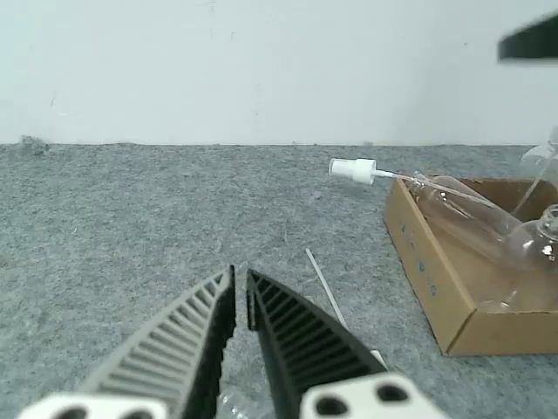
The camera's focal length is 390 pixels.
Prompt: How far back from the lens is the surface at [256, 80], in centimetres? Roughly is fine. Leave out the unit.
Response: 46

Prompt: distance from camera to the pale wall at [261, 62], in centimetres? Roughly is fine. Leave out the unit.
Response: 45

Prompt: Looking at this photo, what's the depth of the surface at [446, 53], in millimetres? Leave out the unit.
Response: 463

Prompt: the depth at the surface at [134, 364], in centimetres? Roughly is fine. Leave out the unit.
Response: 9

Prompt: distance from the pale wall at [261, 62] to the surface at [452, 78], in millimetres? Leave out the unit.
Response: 235

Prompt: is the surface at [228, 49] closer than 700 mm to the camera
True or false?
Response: true

